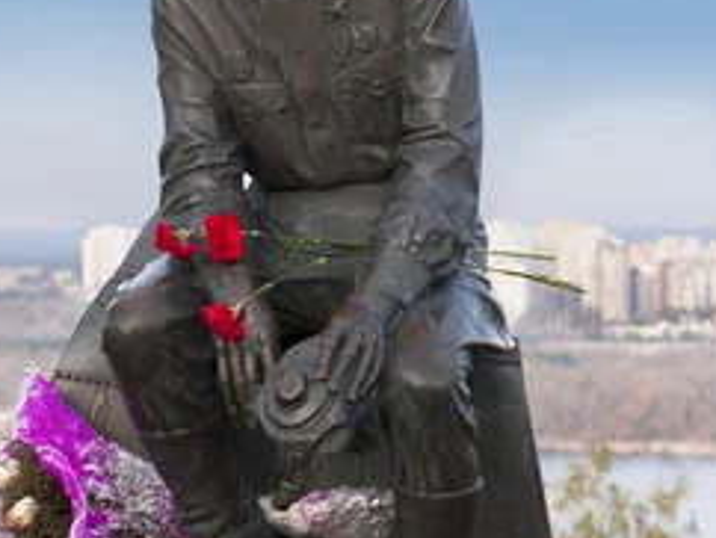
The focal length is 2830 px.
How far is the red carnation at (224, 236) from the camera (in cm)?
510.5
